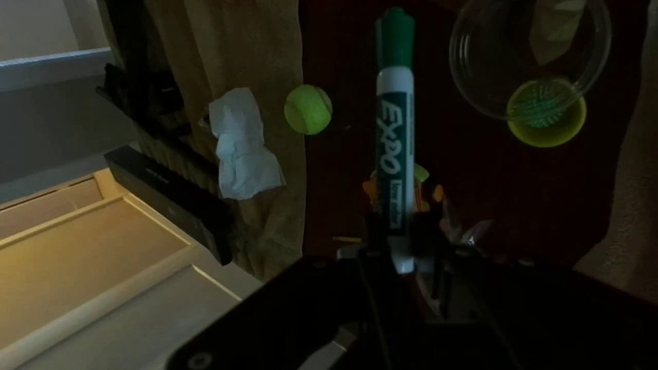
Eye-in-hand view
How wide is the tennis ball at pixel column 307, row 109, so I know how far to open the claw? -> 5.9 centimetres
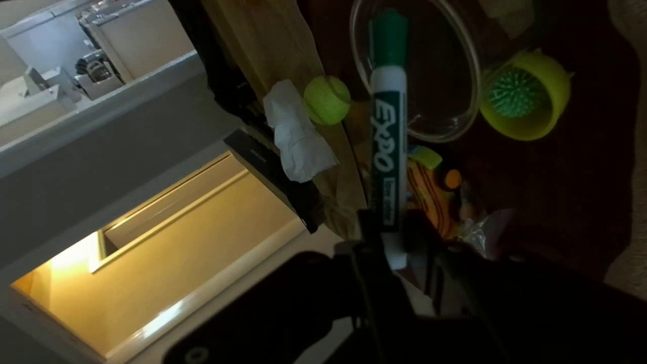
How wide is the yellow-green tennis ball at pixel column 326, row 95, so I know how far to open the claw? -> 6.0 centimetres
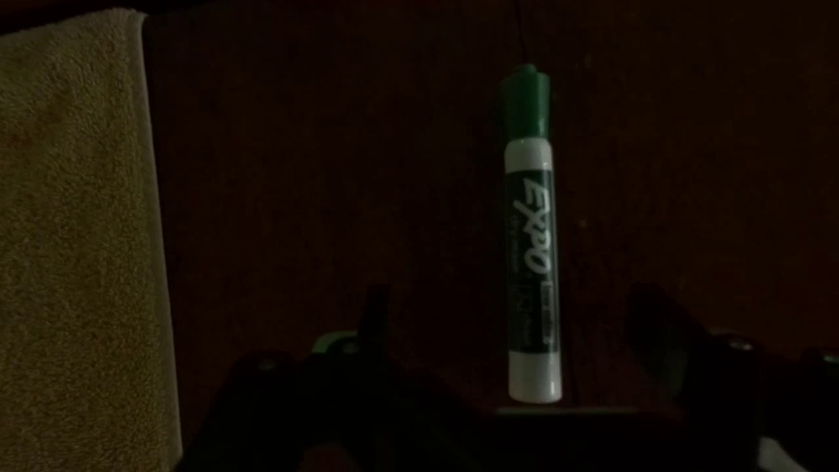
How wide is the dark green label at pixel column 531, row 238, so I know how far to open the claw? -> 1.7 centimetres
